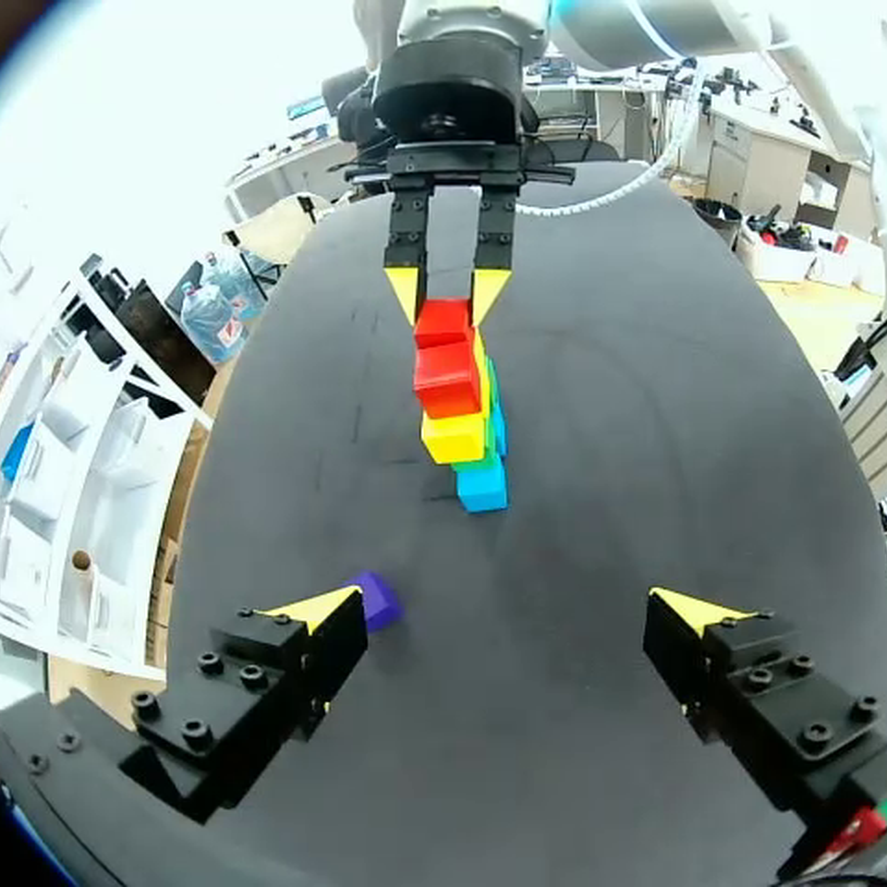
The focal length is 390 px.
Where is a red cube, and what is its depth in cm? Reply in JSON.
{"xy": [442, 324], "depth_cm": 21.5}
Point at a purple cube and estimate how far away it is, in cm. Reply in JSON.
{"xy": [381, 608], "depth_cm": 22.9}
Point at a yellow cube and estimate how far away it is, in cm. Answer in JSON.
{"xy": [455, 438], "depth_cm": 21.5}
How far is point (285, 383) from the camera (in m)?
0.390
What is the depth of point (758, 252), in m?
1.367
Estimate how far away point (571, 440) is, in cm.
30.4
